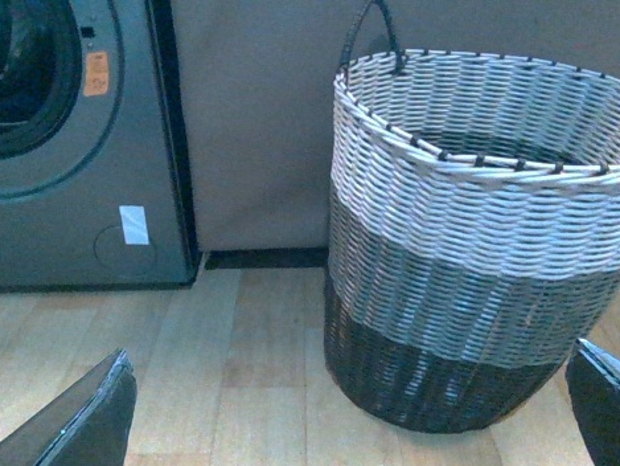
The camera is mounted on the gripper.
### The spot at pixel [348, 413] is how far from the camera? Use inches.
30.1 inches or so.

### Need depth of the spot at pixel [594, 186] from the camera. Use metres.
Somewhere near 0.501 metres.

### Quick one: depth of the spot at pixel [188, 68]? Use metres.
Its depth is about 0.787 metres.

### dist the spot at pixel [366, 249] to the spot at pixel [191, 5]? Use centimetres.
It's about 42.7 centimetres.

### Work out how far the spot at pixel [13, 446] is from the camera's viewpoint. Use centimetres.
It's 7.2 centimetres away.

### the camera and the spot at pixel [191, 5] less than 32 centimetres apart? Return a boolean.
false

